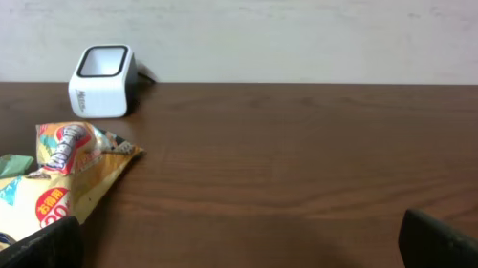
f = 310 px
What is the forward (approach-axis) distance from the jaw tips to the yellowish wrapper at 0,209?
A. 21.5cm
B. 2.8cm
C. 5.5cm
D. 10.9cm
D. 10.9cm

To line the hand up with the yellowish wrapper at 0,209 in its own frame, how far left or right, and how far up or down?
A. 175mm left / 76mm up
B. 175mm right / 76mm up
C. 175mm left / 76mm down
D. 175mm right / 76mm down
C. 175mm left / 76mm down

